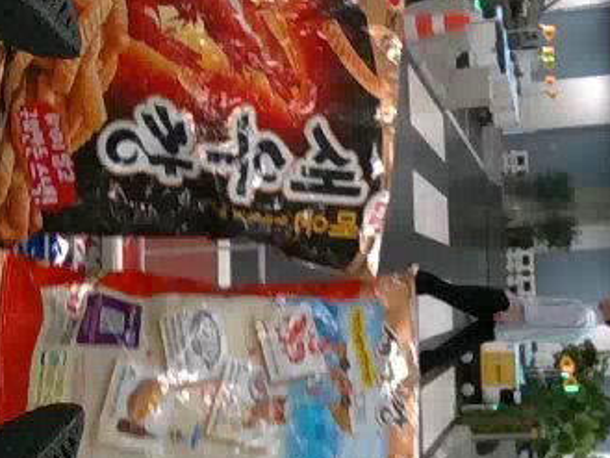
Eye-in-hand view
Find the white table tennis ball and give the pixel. Not in this picture
I'd like the distance from the camera to point (323,191). Answer in centimeters. No need to be exact. 38 cm
At which pixel can you see a black bag, and how far away, in centimeters? (201,104), 35 cm
From where this photo was taken, how far away is point (121,232), in centimeters? No need to be exact. 37 cm
